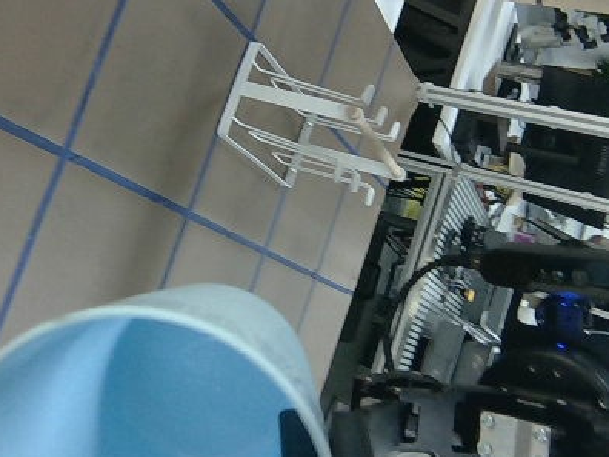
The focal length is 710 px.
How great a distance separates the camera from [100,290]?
0.771m

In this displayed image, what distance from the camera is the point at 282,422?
0.506 feet

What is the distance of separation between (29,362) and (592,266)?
310 millimetres

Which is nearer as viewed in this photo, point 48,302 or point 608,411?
point 608,411

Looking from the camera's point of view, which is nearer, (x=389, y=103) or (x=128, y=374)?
(x=128, y=374)

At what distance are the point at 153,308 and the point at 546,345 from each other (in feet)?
0.984

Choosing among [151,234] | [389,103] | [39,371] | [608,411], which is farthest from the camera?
[389,103]

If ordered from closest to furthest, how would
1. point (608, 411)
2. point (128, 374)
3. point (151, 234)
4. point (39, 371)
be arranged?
point (39, 371)
point (128, 374)
point (608, 411)
point (151, 234)

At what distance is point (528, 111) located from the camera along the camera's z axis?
5.012 feet

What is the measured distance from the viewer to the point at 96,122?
0.691 metres

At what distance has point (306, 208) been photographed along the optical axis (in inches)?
47.51

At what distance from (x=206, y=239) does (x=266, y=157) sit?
0.539ft

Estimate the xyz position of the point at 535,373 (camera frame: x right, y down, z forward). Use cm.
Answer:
(12.0, 7.5, 38.1)

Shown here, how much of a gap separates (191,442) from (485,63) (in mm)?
2362

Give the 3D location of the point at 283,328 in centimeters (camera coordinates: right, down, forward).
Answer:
(-0.6, 2.8, 19.8)

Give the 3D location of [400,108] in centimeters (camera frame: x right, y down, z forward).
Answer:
(20.0, -25.0, 149.1)

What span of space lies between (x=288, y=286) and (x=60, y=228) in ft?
1.908

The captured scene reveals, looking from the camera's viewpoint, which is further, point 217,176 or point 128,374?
point 217,176

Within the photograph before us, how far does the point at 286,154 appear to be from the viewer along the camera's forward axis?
3.533ft

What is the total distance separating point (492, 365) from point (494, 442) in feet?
0.186

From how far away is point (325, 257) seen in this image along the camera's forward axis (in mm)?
1340

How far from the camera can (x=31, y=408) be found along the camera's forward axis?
0.176 m

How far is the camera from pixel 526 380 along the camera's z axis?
38.3 cm
